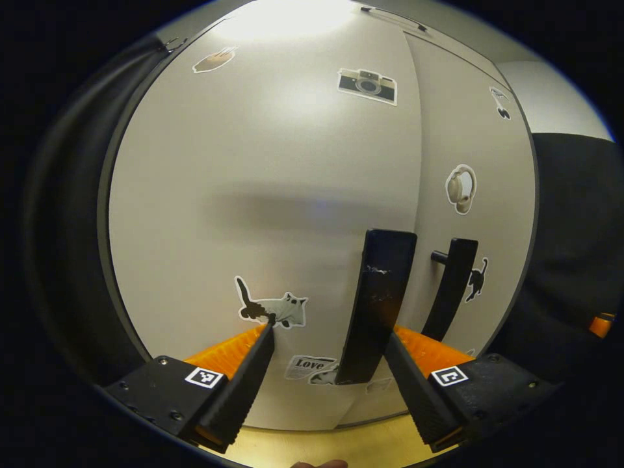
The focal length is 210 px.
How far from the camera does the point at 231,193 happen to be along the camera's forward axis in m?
0.121

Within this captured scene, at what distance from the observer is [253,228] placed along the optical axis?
12.6 centimetres

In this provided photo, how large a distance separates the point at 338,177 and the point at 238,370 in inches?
5.49

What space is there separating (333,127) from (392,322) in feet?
0.491

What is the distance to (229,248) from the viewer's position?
0.415ft

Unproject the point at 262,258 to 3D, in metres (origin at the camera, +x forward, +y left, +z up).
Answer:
(0.130, 0.032, -0.018)

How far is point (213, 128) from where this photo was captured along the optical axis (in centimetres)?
11.2

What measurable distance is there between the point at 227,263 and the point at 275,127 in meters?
0.105

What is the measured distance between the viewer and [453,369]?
0.058m

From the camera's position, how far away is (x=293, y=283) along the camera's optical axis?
0.441ft

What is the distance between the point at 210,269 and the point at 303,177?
92mm

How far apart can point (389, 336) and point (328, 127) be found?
0.164 meters

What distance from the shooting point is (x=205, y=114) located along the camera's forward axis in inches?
4.28

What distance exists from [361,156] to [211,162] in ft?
0.321

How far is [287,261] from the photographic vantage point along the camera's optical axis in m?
0.132

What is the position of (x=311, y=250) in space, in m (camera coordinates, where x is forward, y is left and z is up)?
(0.132, 0.000, -0.012)

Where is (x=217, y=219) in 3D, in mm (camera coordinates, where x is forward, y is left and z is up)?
(123, 60, 11)

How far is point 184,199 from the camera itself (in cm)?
11.8
